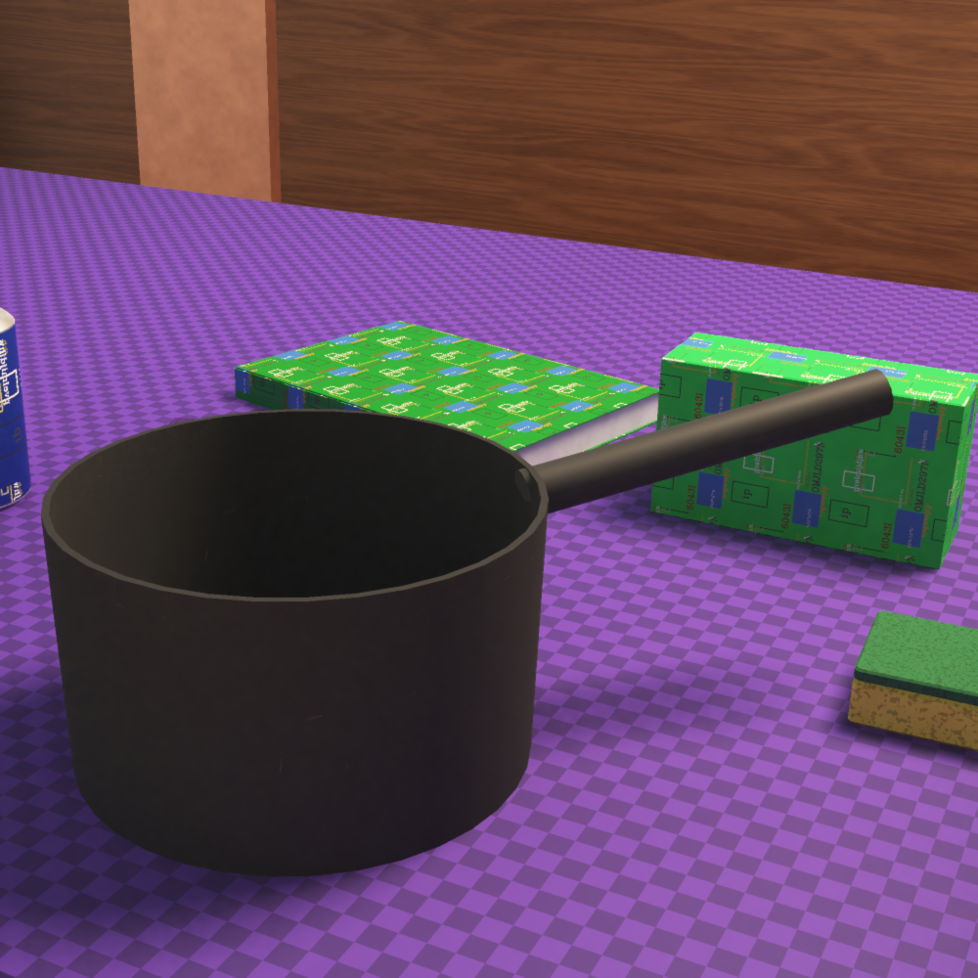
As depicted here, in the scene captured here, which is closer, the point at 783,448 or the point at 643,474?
the point at 643,474

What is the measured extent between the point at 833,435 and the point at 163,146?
7.697ft

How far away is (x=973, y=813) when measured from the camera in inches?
23.38

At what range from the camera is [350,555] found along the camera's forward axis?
2.314 ft

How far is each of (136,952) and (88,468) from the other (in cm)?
20.8

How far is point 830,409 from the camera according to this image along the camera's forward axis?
2.117ft

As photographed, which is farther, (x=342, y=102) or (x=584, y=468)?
(x=342, y=102)

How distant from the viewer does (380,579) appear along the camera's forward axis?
70.7 cm

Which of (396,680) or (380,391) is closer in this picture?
(396,680)

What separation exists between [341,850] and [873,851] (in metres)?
0.205

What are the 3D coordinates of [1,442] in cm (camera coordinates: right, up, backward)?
(-27.7, 2.6, -83.6)

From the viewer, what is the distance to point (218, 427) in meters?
0.671

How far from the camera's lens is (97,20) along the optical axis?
3.877 m

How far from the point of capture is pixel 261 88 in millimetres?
2763

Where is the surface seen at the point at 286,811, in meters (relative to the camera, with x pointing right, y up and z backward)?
(-0.074, -0.117, -0.534)

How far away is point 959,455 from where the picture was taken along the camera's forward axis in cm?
79.4

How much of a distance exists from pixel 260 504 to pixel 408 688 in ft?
0.636
